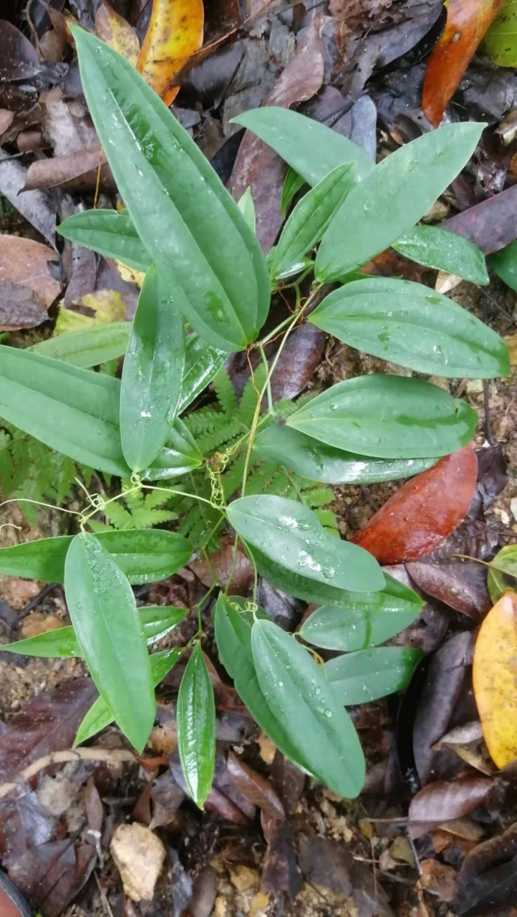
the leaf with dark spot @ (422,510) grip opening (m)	0.03
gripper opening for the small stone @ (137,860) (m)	0.02
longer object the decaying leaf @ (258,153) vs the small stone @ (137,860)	decaying leaf
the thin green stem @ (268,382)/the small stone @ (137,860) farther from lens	small stone
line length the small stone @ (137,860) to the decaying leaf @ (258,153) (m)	0.33
